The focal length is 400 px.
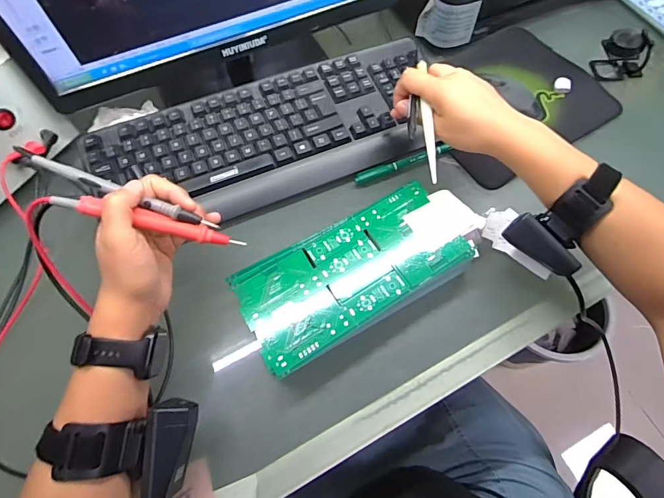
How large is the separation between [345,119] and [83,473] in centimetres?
41.9

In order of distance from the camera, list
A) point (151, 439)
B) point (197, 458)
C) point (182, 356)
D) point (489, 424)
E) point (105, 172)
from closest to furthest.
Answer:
point (151, 439), point (197, 458), point (182, 356), point (105, 172), point (489, 424)

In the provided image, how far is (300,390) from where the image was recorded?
1.260 ft

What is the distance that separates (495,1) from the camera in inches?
21.83

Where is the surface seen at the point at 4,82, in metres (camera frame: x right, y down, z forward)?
(-0.333, -0.171, 0.431)

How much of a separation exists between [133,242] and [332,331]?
0.581ft

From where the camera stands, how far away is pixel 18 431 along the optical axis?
392 millimetres

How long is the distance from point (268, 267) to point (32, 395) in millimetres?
263

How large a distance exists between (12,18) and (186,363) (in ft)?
1.189

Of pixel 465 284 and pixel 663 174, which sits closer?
pixel 465 284

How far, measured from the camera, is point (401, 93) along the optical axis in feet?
1.353

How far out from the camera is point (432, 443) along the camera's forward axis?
0.558 metres

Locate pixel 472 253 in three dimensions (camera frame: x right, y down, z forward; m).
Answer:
(0.140, 0.004, 0.388)

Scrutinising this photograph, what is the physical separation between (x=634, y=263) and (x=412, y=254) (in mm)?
187

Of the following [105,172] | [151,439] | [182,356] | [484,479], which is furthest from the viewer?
[484,479]

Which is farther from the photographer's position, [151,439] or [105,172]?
[105,172]

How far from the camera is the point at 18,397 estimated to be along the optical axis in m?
0.401

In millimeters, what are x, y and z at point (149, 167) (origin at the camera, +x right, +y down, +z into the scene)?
(-203, -91, 463)

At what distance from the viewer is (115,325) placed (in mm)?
317

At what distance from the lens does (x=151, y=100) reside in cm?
54.7

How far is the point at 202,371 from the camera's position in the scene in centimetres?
39.7

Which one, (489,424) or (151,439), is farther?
(489,424)

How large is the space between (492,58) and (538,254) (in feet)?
1.134
